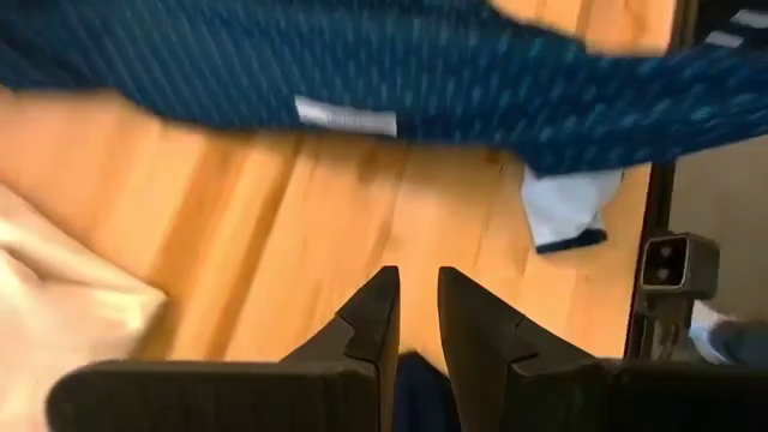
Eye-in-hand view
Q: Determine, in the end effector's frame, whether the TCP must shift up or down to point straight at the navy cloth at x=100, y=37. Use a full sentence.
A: In the gripper's own frame, the vertical direction toward the navy cloth at x=100, y=37 is up.
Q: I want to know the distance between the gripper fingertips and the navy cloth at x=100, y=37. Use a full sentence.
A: The navy cloth at x=100, y=37 is located 15.7 inches from the end effector's fingertips.
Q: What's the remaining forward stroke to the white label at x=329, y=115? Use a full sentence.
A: Moving straight along its axis, the tool tip reaches the level of the white label at x=329, y=115 after 9.8 inches.
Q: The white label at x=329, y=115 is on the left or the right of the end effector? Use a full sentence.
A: With the gripper as reference, the white label at x=329, y=115 sits to the left.
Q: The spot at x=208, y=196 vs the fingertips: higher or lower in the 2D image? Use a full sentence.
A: The spot at x=208, y=196 is higher in the 2D image.
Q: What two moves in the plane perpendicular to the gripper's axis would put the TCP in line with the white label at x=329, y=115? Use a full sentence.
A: In gripper coordinates, pointing the fingers straight at the white label at x=329, y=115 calls for a shift of 2.4 inches to the left and 1.0 inches up.
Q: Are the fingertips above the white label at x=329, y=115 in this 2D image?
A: No.
